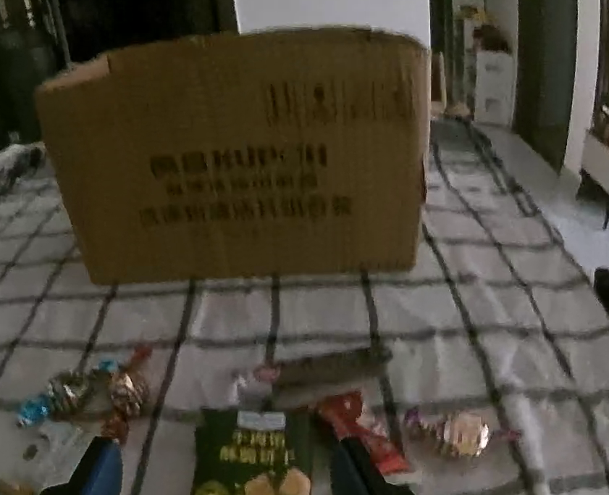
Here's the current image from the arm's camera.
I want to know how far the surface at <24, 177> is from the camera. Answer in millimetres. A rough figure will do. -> Around 545 mm.
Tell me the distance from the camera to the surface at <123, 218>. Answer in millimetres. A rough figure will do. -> Around 270 mm.
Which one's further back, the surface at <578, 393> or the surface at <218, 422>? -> The surface at <578, 393>.
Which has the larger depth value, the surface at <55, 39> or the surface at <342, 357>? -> The surface at <55, 39>.
